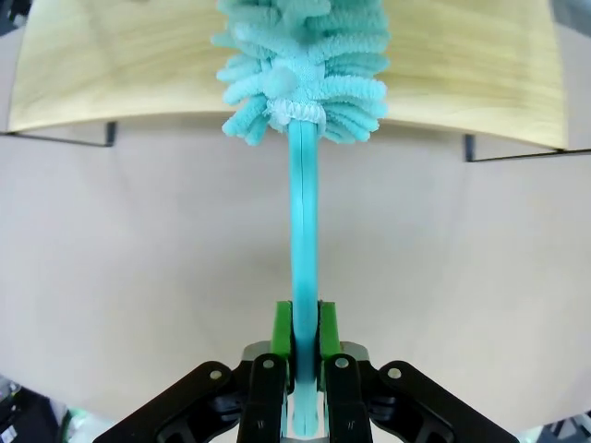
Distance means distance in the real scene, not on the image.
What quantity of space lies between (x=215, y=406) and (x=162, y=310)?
29.7 cm

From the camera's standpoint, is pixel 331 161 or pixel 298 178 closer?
pixel 298 178

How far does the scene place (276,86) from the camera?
11.8cm

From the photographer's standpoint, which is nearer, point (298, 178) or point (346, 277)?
point (298, 178)

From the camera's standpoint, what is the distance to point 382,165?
329 millimetres

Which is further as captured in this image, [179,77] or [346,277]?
[346,277]

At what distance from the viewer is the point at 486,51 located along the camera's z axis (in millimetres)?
158

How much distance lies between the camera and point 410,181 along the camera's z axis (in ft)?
1.081

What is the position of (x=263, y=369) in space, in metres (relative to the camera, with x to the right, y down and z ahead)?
(-0.012, 0.047, 0.104)

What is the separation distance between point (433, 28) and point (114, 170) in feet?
1.128

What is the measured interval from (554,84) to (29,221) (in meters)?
0.576

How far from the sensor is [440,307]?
1.135 ft

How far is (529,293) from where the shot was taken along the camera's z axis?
0.340 m

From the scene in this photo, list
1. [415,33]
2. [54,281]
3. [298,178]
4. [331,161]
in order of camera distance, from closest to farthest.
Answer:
[298,178] → [415,33] → [331,161] → [54,281]

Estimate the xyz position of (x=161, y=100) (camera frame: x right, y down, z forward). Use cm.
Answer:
(-7.9, -7.3, 17.1)

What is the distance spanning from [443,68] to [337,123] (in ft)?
0.272

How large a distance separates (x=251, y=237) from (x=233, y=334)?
0.374 ft

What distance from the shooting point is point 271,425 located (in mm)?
81

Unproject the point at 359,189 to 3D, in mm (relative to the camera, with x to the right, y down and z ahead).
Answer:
(60, -38, 333)

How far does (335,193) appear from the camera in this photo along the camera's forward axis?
33.4 cm

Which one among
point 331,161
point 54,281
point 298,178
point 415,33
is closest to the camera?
point 298,178

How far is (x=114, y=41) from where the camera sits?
166 millimetres

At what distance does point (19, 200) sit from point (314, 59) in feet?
1.506
